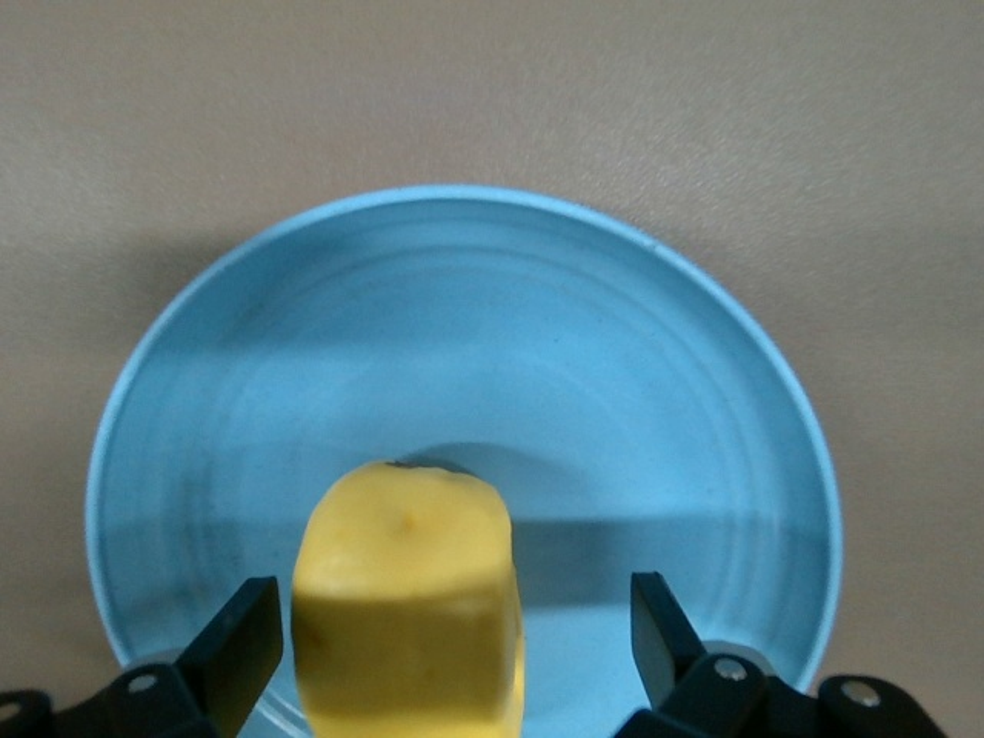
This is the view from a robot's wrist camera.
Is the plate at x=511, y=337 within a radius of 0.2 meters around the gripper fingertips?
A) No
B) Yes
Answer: B)
